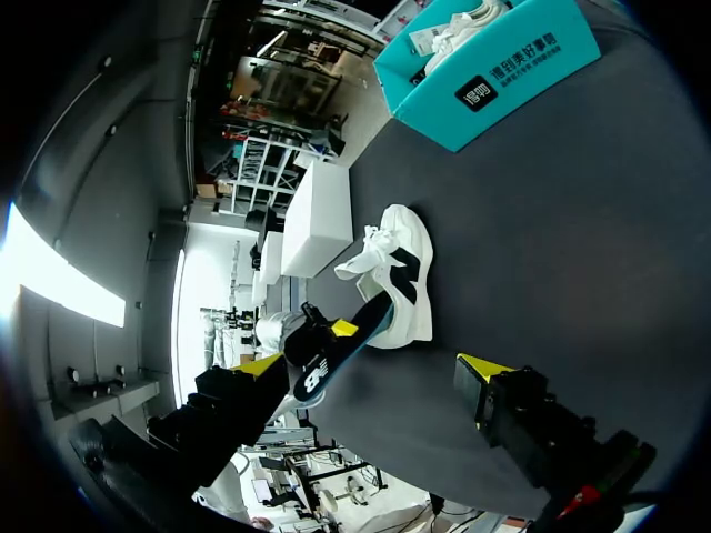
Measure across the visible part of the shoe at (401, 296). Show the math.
Physical size ≈ 24.1 cm
Edge pixels: (369, 226), (421, 339)
Size in pixels = √((421 - 369)² + (339 - 226)²) = 124 px
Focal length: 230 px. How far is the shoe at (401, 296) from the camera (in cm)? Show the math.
Distance from the camera = focal length · physical size / size in pixels = 230 · 24.1 / 124 = 44.7 cm
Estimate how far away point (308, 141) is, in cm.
303.3
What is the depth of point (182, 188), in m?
3.428
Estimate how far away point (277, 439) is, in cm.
169.9
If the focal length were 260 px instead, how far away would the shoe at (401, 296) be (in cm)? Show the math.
Distance from the camera = focal length · physical size / size in pixels = 260 · 24.1 / 124 = 50.5 cm
